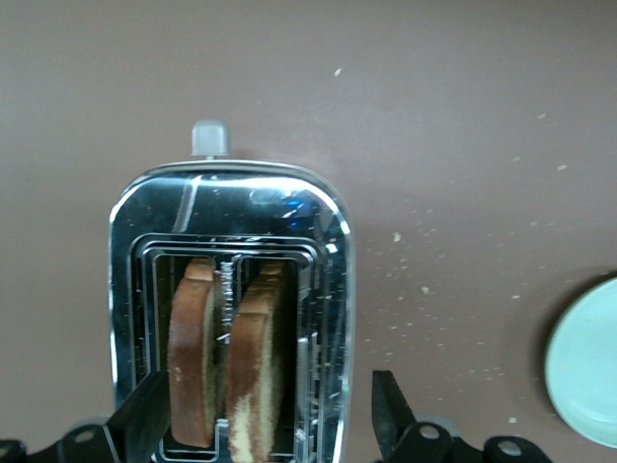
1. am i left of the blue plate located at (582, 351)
yep
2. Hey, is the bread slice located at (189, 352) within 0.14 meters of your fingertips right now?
yep
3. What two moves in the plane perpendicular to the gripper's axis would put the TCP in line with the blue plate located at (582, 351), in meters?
0.320 meters right and 0.086 meters down
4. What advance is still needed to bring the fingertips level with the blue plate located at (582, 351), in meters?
0.252 meters
